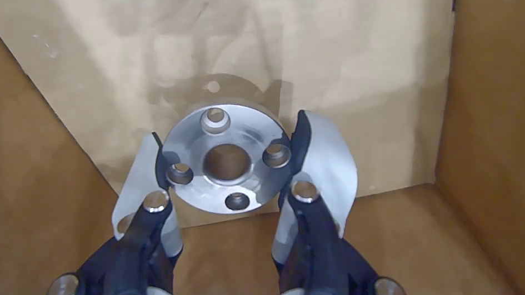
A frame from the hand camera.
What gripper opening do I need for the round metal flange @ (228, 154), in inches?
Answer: Just about 2 inches.
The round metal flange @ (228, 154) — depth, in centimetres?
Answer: Maybe 12 centimetres.
